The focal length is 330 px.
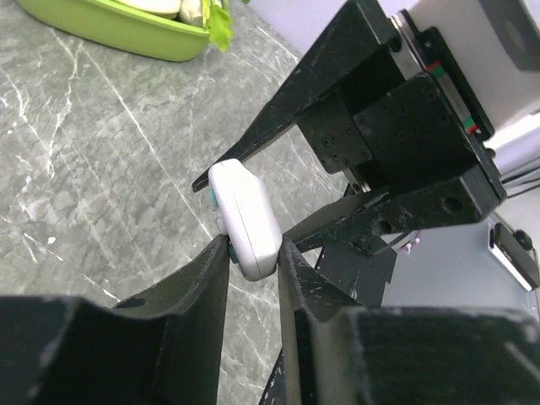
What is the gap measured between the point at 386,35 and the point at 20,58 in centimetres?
41.4

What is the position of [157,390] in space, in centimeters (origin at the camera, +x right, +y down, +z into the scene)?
(-2.1, 3.5, 6.2)

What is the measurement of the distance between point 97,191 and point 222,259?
278 millimetres

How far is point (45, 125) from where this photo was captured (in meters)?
0.345

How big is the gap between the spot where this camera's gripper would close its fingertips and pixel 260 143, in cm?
4.9

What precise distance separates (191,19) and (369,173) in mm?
362

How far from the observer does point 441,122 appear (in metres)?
0.129

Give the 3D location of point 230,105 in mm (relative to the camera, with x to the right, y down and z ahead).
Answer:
(-59, -153, 507)

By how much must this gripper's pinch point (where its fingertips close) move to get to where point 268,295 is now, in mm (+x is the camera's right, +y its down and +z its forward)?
(6, 90, 242)

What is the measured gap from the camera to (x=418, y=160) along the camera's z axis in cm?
14.7

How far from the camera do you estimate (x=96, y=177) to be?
13.69 inches

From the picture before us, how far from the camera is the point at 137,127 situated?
401 millimetres

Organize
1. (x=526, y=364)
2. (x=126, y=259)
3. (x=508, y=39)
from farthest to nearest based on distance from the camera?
(x=126, y=259) → (x=508, y=39) → (x=526, y=364)

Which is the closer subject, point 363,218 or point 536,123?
point 363,218

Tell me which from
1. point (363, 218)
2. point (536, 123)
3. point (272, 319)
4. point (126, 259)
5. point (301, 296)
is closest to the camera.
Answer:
point (301, 296)

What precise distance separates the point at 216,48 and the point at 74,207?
1.199 feet

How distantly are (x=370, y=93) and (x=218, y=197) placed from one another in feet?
0.288

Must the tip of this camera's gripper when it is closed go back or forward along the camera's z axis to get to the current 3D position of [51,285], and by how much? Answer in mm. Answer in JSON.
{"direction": "forward", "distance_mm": 135}

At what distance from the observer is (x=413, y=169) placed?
6.01 inches

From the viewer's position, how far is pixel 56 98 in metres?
0.365

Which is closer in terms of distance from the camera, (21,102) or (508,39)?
(508,39)

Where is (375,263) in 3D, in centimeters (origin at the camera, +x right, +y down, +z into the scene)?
(16.4, 9.1, 50.7)

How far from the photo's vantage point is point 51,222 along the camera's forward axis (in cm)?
30.7

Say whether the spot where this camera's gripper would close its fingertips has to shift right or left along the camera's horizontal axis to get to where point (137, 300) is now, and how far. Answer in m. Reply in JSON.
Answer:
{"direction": "left", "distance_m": 0.025}

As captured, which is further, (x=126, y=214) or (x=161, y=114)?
(x=161, y=114)

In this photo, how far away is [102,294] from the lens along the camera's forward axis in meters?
0.302

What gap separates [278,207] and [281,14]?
461 millimetres
